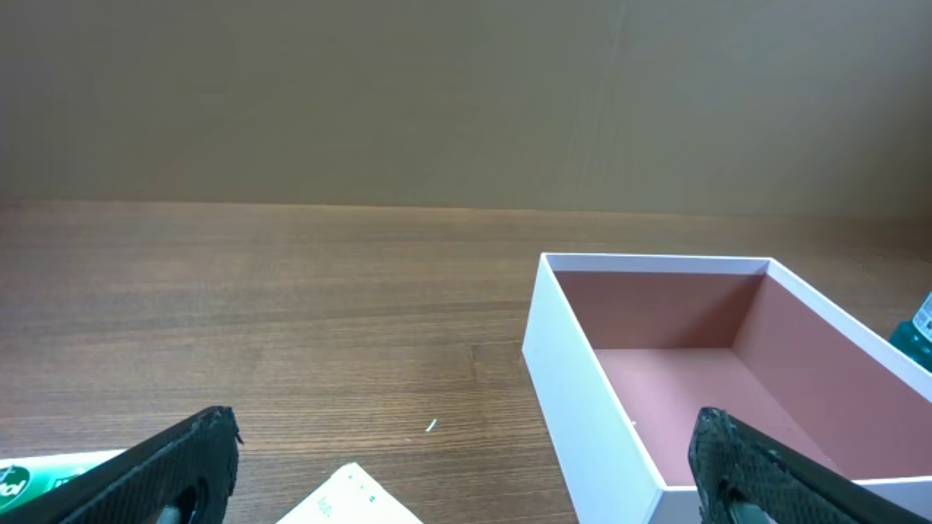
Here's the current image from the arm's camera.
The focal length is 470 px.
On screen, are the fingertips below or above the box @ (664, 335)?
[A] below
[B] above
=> [A] below
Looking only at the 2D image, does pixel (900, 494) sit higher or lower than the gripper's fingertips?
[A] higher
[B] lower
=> [B] lower
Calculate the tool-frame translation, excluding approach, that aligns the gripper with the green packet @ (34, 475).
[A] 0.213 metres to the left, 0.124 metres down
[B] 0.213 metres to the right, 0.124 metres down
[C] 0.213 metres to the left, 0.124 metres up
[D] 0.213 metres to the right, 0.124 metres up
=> [A] 0.213 metres to the left, 0.124 metres down
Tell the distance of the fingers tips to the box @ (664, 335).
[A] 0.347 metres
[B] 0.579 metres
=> [A] 0.347 metres
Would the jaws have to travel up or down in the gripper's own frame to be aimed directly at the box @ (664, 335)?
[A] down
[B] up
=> [A] down
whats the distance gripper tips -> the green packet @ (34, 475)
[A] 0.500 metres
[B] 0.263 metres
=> [B] 0.263 metres
